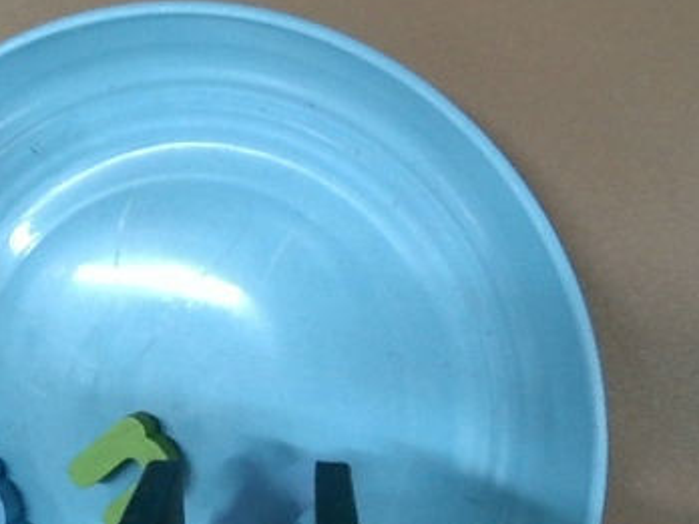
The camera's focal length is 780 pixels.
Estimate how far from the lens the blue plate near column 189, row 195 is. Approximately 200 millimeters
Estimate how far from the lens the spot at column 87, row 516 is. Approximately 201 millimeters
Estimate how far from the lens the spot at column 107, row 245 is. Approximately 202 millimeters
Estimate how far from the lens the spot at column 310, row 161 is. Approximately 195 millimeters
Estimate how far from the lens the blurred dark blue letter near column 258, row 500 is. Approximately 198 millimeters
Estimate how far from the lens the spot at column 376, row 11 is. Approximately 203 millimeters
